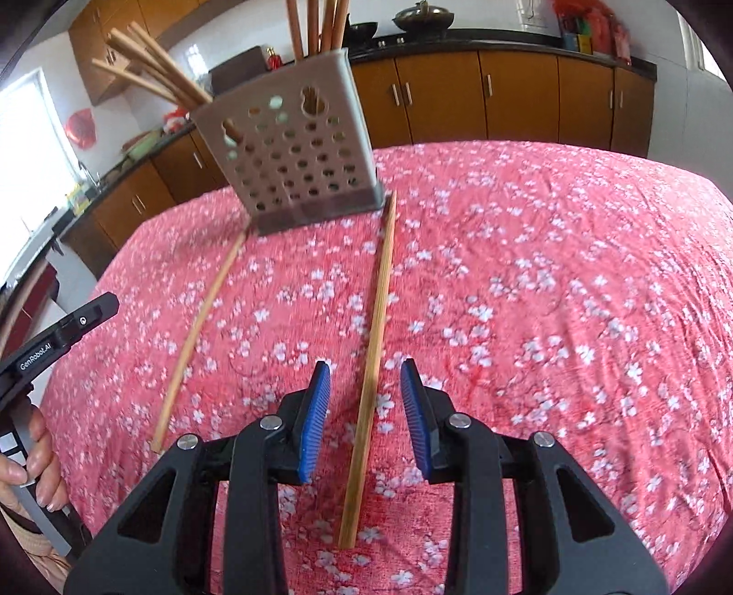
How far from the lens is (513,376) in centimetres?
12.5

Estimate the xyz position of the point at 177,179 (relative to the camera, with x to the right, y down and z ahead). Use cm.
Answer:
(-119.7, -74.9, 138.4)

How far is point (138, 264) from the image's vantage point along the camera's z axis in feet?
1.102

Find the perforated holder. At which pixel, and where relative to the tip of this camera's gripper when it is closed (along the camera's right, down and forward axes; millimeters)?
(298, 156), offset (-56, -151, 76)

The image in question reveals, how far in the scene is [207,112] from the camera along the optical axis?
162 mm

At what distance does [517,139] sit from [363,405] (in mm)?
1511

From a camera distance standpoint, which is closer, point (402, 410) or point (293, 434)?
point (293, 434)

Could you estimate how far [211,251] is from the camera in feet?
0.918

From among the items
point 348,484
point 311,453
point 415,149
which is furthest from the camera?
point 415,149

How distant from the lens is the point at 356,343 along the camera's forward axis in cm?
16.1

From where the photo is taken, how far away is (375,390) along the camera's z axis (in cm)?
13.9

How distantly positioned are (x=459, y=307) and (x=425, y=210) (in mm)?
106

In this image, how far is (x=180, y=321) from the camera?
0.216 m

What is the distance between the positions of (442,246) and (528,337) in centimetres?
9.1

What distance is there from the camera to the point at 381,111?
3.649 ft

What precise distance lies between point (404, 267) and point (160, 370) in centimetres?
21.4

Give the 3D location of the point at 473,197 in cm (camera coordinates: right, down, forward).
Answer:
(9.6, -9.0, 23.0)

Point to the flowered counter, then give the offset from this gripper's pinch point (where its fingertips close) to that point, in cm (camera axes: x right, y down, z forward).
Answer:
(549, 297), offset (11.1, -3.7, 1.8)

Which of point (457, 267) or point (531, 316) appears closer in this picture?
point (531, 316)
